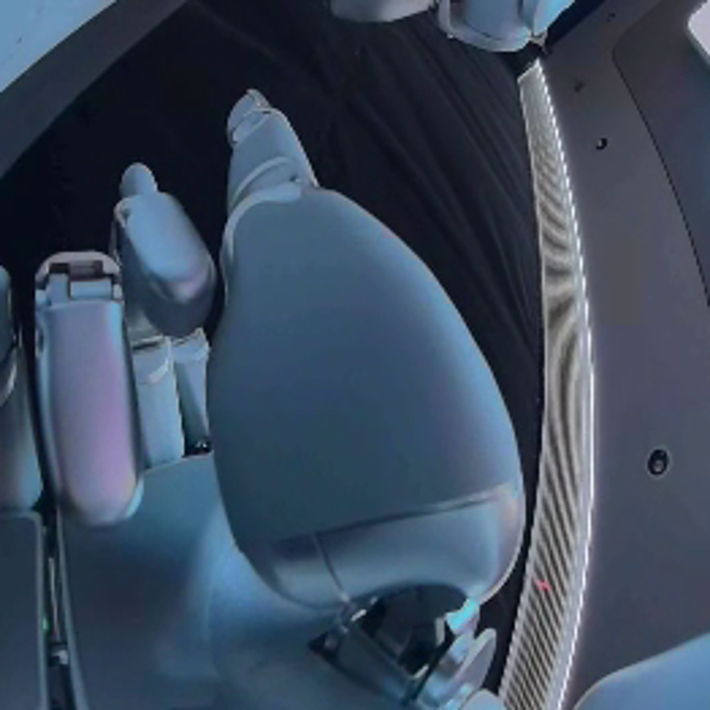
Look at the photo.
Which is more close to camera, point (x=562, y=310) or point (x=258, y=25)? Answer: point (x=258, y=25)
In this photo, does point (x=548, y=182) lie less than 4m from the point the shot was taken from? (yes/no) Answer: yes
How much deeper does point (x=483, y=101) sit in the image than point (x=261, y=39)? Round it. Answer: roughly 1.1m
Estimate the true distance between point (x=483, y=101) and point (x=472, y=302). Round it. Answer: roughly 1.2m
